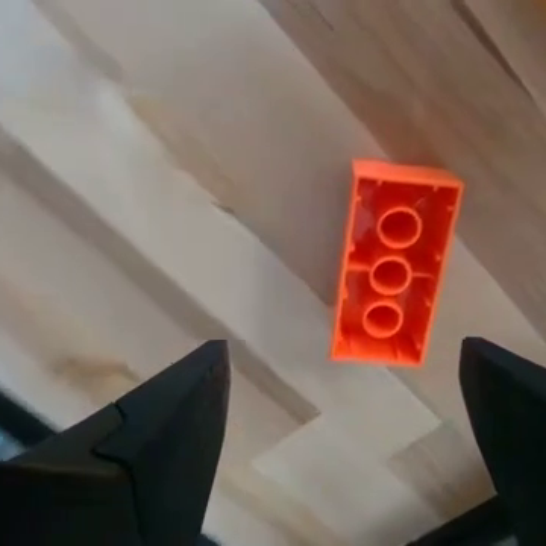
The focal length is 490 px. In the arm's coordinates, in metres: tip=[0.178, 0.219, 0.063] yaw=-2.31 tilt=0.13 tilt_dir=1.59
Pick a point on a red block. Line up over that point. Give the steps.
Red block: at (398, 266)
Spot straight below the gripper: (353, 263)
Error right in the picture ≈ 0.014 m
Error up in the picture ≈ -0.002 m
Picture right, in the arm's axes = (cos(yaw), sin(yaw)) = (cos(-2.31), sin(-2.31)) = (-0.674, -0.739)
Picture up, in the arm's axes = (-sin(yaw), cos(yaw)) = (0.739, -0.674)
Move = error right × picture right + error up × picture up = 0.014 × (-0.674, -0.739) + (-0.002) × (0.739, -0.674) = (-0.011, -0.009) m
Target = tip + move = (0.178, 0.219) + (-0.011, -0.009) = (0.167, 0.210) m
Distance to move = √((-0.011)² + (-0.009)²) = 0.014 m
Already lined up (within 0.02 m)? 0.014 < 0.02, so yes
